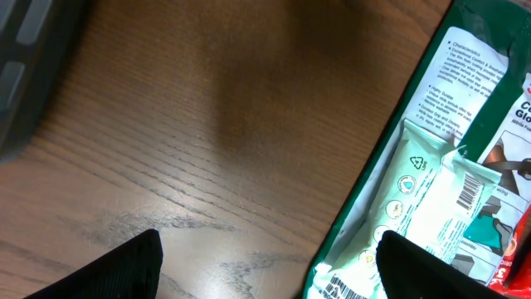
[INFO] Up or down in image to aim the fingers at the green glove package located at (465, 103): Up.
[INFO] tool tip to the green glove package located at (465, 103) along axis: 0.122 m.
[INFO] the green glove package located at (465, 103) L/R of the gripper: Right.
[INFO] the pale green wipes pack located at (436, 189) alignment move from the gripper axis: Right: 0.117 m and down: 0.034 m.
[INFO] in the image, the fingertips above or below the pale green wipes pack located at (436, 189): Below.
